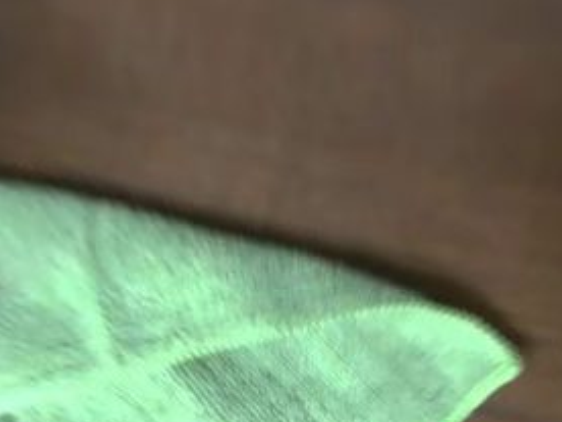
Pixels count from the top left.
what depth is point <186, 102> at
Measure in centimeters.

27.0

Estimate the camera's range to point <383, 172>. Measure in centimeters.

25.0

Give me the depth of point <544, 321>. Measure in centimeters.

22.7

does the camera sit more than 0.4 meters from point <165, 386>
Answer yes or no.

No.

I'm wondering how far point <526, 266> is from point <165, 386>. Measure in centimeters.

13.8

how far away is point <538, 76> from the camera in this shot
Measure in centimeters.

24.9

